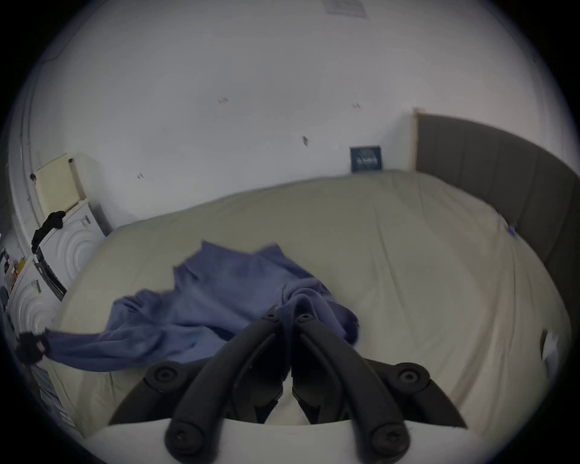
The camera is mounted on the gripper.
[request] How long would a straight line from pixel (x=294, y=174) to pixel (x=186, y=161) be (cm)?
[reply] Roughly 57.1 cm in a straight line.
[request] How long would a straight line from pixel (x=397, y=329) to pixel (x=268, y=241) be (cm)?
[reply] Roughly 33.4 cm in a straight line.
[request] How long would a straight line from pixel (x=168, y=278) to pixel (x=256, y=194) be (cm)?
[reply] Roughly 48.8 cm in a straight line.
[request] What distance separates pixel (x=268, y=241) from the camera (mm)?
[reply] Somewhere near 422 mm.
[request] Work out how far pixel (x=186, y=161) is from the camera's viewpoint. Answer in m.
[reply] Close to 0.737 m.
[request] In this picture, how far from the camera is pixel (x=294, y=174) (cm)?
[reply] I'd say 82.4 cm.
